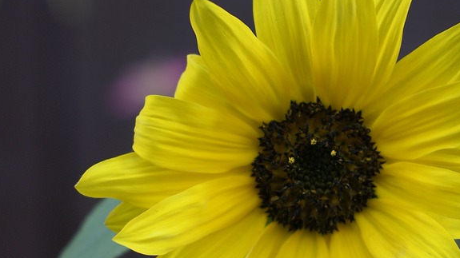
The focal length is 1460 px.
Operator: Grasp planning: width of the flower disc florets? Report lengths in cm. Answer in JSON.
Robot: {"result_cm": 3.0}
